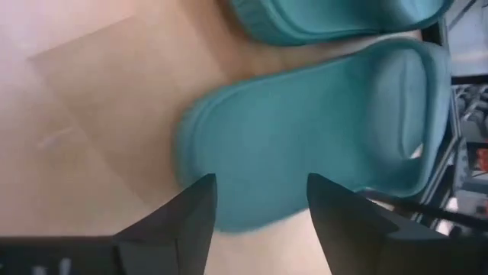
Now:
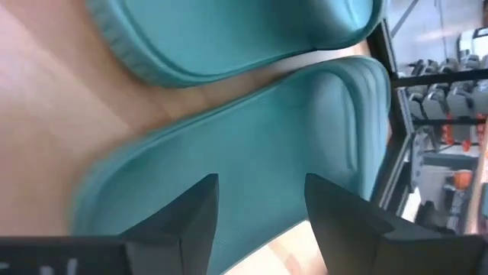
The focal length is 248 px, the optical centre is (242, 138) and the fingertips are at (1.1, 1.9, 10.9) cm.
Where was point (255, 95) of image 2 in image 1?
[330, 62]
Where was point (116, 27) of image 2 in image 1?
out of view
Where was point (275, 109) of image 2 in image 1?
[342, 79]
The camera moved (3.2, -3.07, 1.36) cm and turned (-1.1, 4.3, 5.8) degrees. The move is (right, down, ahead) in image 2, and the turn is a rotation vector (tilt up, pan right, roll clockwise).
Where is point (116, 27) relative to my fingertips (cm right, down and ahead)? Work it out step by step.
Match in image 1: out of view, so can't triangulate
Depth by eye: about 9.5 cm
Right of the camera = (x - centre x) * depth / focal length = (116 - 242) * 9.5 / 248 = -4.8 cm
Down from the camera = (y - centre y) * depth / focal length = (27 - 138) * 9.5 / 248 = -4.3 cm
From the fingertips = (right, down, depth) - fingertips = (-4.8, -4.3, 9.5) - (1.1, 1.9, 10.9) = (-5.9, -6.2, -1.4) cm
Is that point where the fingertips would close? no
